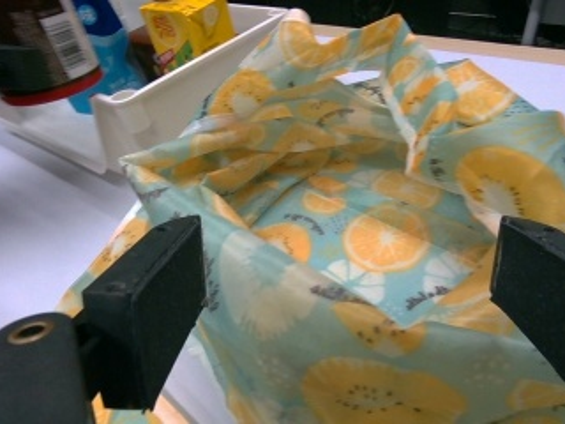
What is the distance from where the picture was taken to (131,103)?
0.887ft

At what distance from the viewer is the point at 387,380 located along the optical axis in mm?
113

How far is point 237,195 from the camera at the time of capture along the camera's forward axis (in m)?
0.273

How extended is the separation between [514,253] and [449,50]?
43.3 cm

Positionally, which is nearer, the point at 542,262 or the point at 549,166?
the point at 542,262

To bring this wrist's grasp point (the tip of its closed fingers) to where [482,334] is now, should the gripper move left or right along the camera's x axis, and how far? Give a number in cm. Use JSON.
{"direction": "right", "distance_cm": 3.4}

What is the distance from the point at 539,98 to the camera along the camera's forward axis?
32.8 centimetres

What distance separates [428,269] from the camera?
8.60 inches

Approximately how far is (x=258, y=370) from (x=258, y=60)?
16.7 cm

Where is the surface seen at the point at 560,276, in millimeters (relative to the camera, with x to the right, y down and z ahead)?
(53, 12, 69)

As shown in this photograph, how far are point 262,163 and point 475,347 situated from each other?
195 mm

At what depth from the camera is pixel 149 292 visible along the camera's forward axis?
7.0cm

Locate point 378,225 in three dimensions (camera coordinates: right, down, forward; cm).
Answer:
(6.3, 0.9, 24.8)

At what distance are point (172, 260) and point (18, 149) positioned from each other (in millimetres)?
424

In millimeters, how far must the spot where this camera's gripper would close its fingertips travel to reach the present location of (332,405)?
57

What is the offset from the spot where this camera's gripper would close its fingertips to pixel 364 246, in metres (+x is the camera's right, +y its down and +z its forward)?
(0.034, 0.015, 0.129)

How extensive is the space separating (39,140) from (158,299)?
38.6 centimetres

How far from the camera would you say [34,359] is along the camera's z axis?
0.185 feet

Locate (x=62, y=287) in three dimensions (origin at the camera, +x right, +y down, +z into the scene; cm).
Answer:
(-14.4, 4.9, 26.4)

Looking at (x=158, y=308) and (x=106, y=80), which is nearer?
(x=158, y=308)

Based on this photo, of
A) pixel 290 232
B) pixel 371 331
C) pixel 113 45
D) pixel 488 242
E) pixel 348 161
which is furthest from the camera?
pixel 113 45

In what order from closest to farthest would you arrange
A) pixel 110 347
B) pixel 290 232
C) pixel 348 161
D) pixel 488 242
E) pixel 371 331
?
pixel 110 347 < pixel 371 331 < pixel 488 242 < pixel 290 232 < pixel 348 161

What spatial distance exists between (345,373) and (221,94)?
0.179m

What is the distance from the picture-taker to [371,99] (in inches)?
9.94

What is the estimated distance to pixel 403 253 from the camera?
22.9cm

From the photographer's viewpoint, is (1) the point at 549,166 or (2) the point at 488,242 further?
(2) the point at 488,242

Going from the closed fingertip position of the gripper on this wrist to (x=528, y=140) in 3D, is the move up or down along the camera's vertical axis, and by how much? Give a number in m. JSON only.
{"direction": "up", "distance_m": 0.030}
